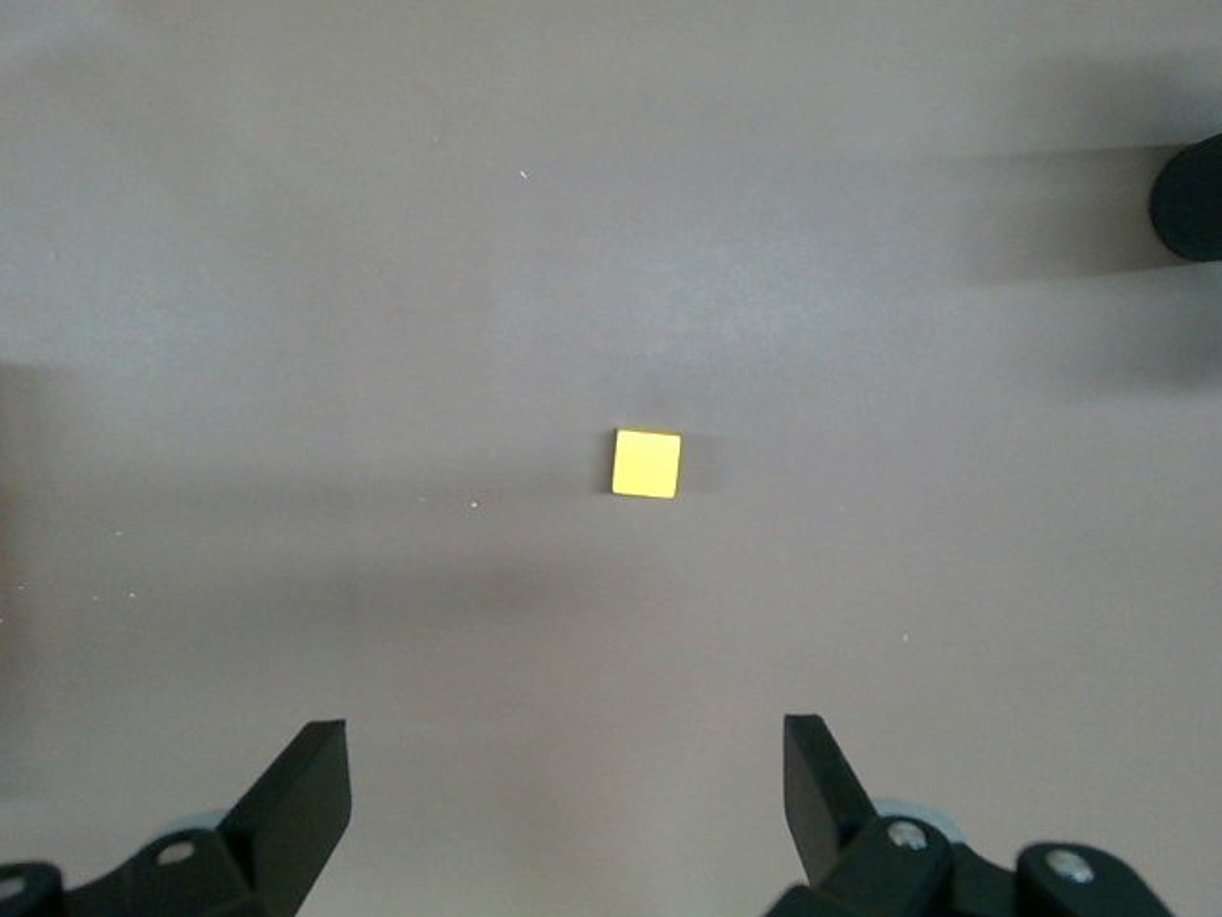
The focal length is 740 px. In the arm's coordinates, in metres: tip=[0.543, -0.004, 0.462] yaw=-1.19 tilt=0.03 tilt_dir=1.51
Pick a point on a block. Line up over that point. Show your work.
Block: pixel (648, 465)
Spot straight below the gripper: (611, 475)
Error right in the image: about 0.029 m
Error up in the image: about 0.014 m
Image right, in the arm's axes = (cos(yaw), sin(yaw)) = (cos(-1.19), sin(-1.19)) = (0.372, -0.928)
Image up, in the arm's axes = (-sin(yaw), cos(yaw)) = (0.928, 0.372)
Move = error right * image right + error up * image up = 0.029 * (0.372, -0.928) + 0.014 * (0.928, 0.372) = (0.024, -0.022) m
New position = tip + move = (0.543, -0.004) + (0.024, -0.022) = (0.567, -0.026) m
Distance to move = sqrt(0.024^2 + (-0.022)^2) = 0.033 m
Lined up already (within 0.02 m)? 0.033 >= 0.02, so no
